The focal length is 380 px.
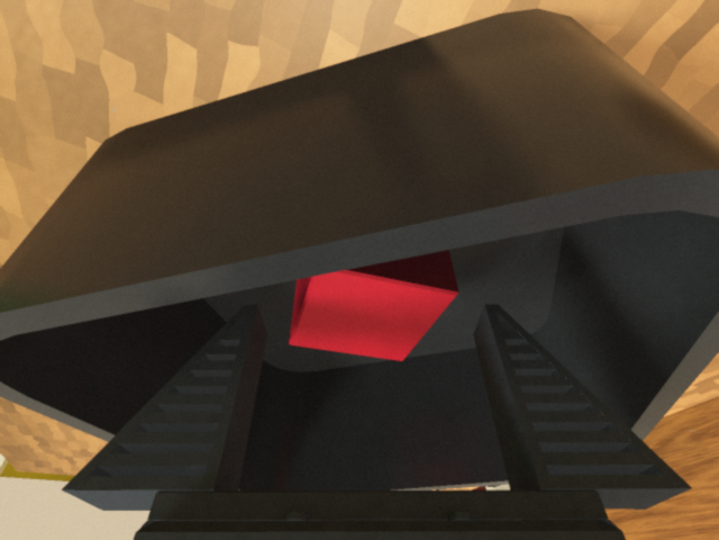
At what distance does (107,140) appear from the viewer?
0.440ft

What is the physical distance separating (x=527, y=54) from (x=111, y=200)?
4.28 inches

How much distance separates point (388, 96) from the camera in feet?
0.310

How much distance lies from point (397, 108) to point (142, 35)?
3.21 inches

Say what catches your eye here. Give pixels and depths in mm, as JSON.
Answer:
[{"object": "block", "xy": [373, 306], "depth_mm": 128}, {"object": "bin", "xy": [374, 195], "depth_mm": 70}]

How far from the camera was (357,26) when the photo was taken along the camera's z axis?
11.0cm

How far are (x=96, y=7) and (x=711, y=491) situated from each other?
67.4 centimetres

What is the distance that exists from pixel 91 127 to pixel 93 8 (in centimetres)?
4.0

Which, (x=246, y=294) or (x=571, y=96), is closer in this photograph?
(x=571, y=96)

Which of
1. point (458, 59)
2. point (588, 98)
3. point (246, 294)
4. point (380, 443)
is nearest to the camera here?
point (588, 98)

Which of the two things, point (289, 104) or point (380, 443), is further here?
point (380, 443)

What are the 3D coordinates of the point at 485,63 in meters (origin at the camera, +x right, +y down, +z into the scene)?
(0.030, -0.049, 0.091)

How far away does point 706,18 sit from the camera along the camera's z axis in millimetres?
110

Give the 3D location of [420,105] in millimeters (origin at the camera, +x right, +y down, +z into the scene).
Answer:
(14, -38, 87)

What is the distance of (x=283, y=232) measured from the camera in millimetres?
71

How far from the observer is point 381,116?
0.291ft

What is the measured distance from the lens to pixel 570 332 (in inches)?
7.31

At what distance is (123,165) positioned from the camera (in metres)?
0.112
